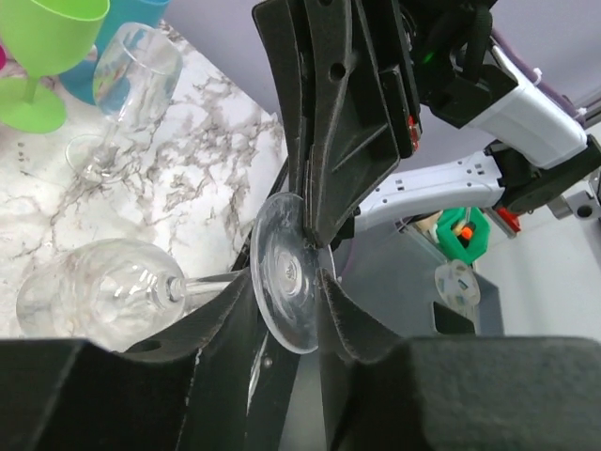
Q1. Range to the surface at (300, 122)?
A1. 17.8 cm

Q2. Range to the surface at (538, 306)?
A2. 238.2 cm

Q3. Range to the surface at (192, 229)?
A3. 48.8 cm

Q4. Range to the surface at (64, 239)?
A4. 37.9 cm

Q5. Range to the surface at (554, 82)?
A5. 60.6 cm

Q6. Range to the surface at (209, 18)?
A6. 65.3 cm

